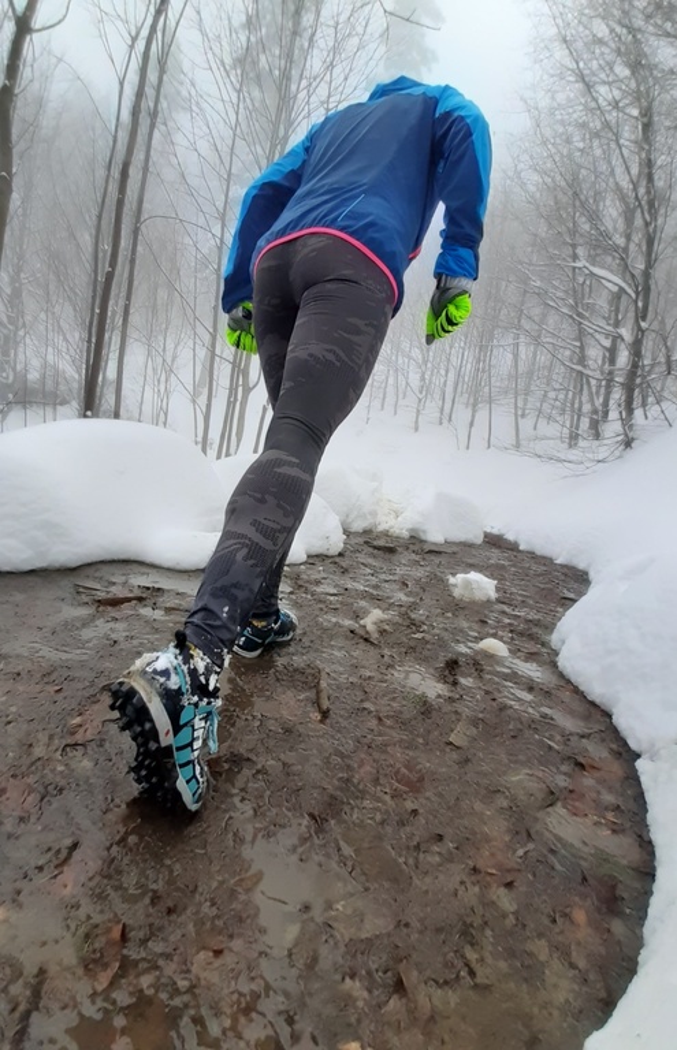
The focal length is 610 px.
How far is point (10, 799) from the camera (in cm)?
99.8
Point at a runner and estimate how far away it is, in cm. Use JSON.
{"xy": [313, 372], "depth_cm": 117.5}
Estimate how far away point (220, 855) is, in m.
0.949
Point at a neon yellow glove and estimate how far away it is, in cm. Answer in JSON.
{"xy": [447, 308], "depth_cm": 144.5}
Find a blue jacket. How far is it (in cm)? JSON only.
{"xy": [375, 183], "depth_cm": 124.3}
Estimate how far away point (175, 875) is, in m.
0.904
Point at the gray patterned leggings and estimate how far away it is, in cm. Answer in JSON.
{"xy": [308, 410], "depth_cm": 118.4}
